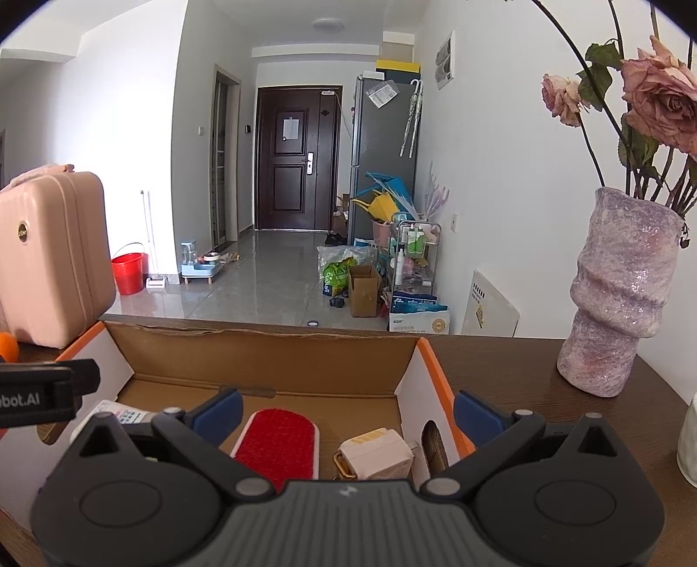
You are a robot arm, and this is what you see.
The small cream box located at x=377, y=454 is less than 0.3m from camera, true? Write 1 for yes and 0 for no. 1
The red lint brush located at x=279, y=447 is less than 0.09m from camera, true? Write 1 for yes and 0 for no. 0
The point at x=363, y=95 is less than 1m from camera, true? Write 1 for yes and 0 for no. 0
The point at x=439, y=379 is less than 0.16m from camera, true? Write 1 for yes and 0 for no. 0
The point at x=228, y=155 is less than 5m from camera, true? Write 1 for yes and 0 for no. 1
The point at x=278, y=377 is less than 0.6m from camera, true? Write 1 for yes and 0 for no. 1
